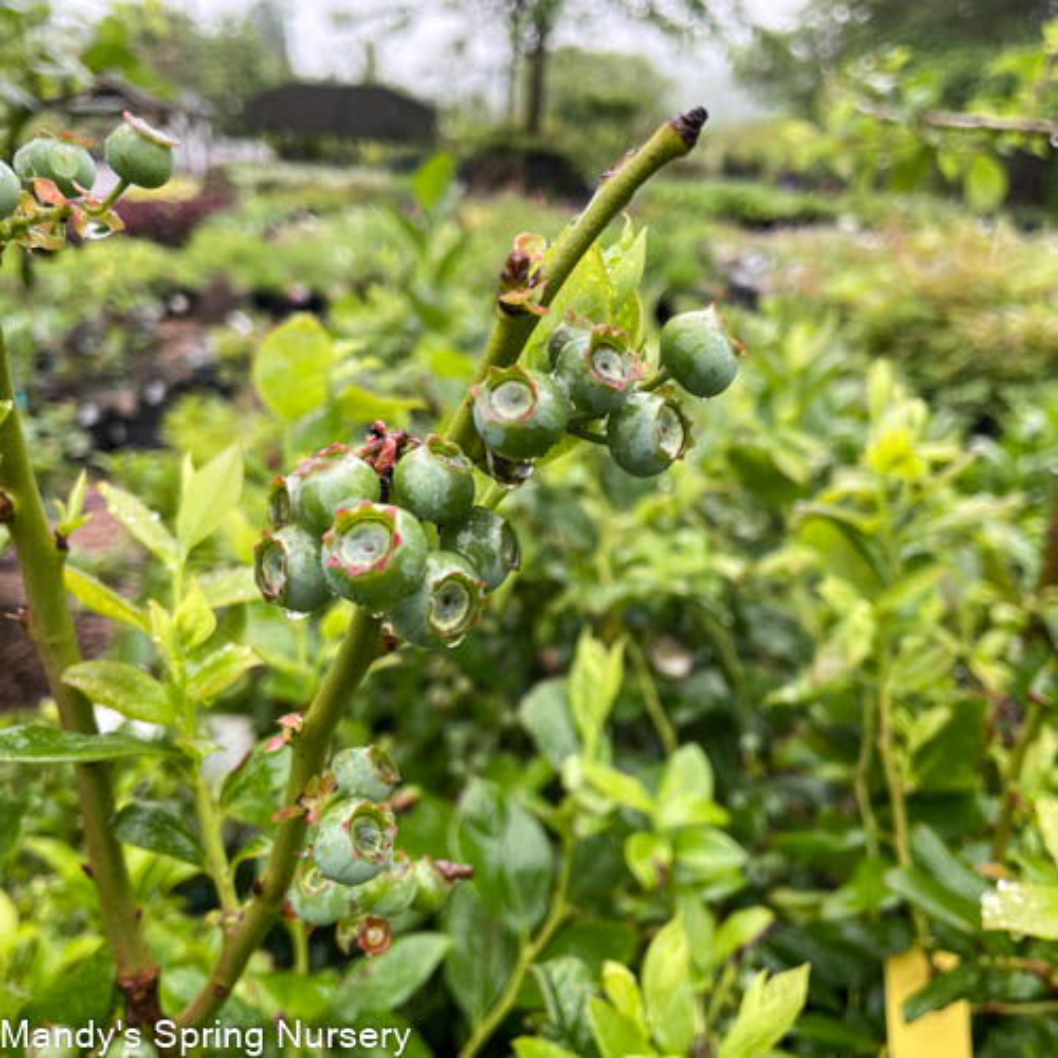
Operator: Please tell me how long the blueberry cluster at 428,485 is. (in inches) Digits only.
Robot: 2.1
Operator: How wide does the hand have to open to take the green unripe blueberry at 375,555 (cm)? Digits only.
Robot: 1.1
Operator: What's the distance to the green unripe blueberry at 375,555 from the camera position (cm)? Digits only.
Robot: 13.5
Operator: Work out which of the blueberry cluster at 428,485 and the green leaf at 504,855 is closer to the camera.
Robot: blueberry cluster
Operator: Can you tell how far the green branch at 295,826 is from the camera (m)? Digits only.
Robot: 0.166
